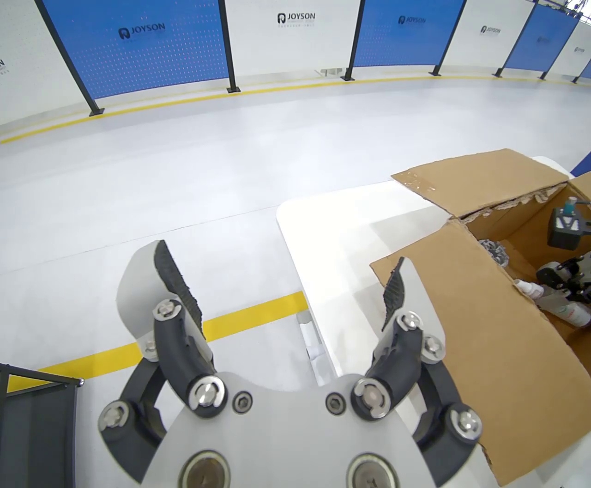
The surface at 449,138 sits 1.990 meters from the camera.
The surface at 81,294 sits 1.029 meters from the camera.
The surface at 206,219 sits 1.333 meters from the camera.
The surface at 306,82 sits 2.556 meters from the camera.
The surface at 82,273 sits 1.093 meters from the camera.
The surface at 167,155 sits 1.679 meters from the camera.
